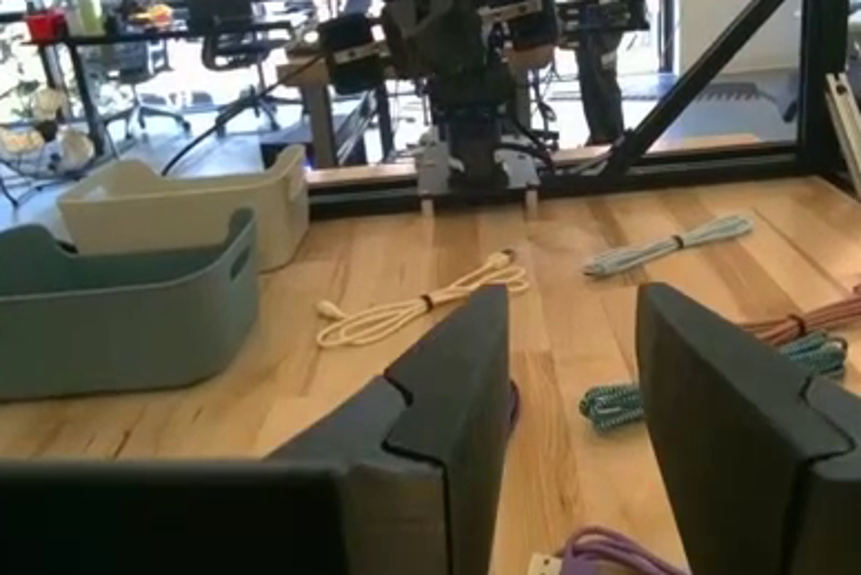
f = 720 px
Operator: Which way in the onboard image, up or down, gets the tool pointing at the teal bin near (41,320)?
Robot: Down
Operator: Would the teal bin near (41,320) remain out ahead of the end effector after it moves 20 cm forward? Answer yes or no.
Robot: Yes
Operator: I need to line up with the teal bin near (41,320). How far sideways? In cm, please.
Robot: Left 29.5 cm
